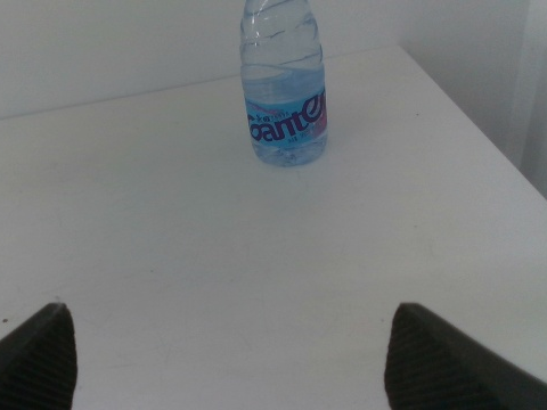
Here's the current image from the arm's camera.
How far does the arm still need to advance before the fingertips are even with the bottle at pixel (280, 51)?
Roughly 29.0cm ahead of the tips.
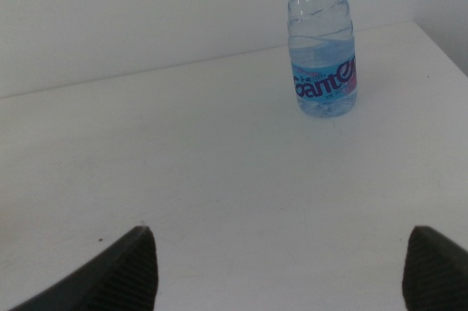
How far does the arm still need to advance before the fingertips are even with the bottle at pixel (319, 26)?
Roughly 28.9cm ahead of the tips.
